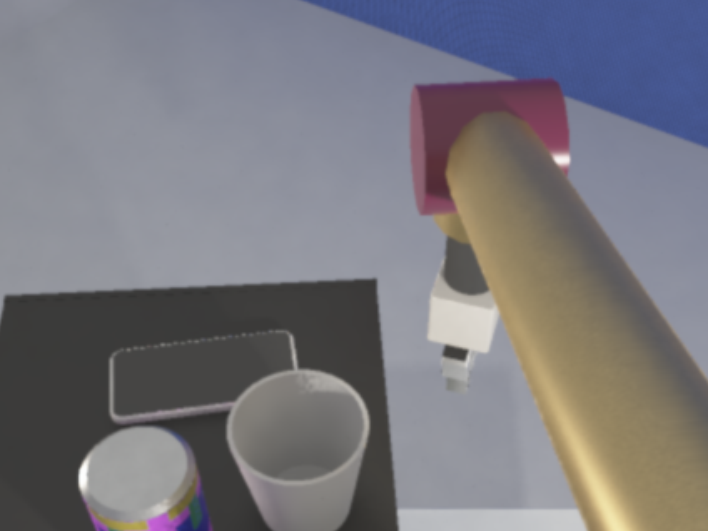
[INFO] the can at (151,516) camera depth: 56.6 centimetres
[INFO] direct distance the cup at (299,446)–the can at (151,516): 16.4 centimetres
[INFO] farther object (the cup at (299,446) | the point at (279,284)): the point at (279,284)
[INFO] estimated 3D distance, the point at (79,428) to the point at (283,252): 210.0 centimetres
